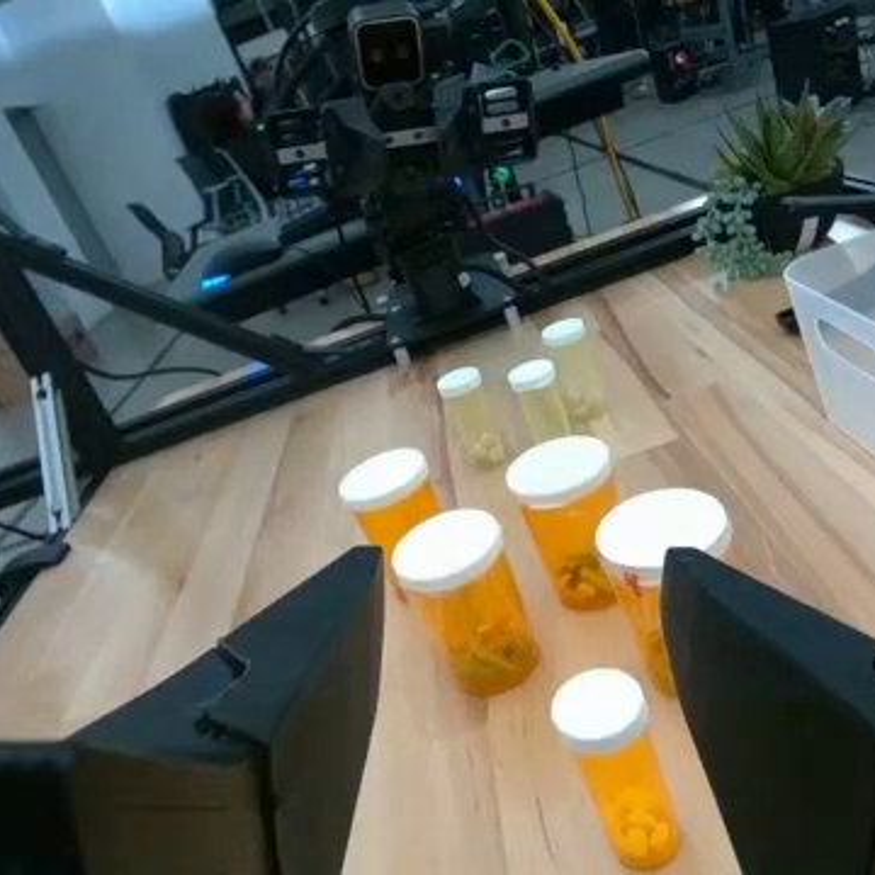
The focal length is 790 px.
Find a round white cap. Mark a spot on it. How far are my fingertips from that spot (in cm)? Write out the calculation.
Where the fingertips would meet: at (539, 577), depth ≈ 10.9 cm
Round white cap: at (385, 477), depth ≈ 38.4 cm
Ahead = object depth - fingertip depth = 38.4 - 10.9 = 27.5 cm
Right of the fingertips ≈ -4.8 cm
Down from the fingertips ≈ -0.2 cm
Straight-line distance = sqrt(ahead^2 + right^2 + down^2) = sqrt(27.5^2 + (-4.8)^2 + (-0.2)^2) = 27.9 cm
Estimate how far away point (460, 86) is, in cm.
51.2
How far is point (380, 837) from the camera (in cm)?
28.2
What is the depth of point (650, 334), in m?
0.592
